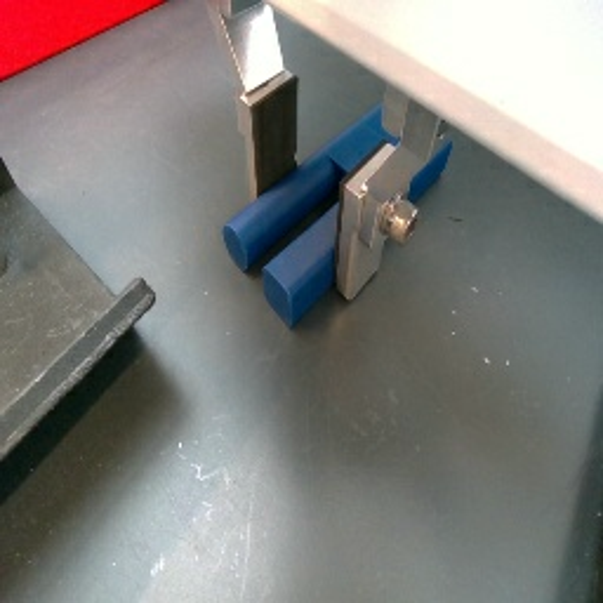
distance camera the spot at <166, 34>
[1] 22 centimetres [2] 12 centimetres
[1]
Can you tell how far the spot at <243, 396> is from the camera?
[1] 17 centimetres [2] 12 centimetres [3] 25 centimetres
[2]
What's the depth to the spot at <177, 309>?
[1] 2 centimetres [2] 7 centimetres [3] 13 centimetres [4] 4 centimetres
[3]
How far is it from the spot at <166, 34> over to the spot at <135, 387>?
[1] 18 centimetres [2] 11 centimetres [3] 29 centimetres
[1]
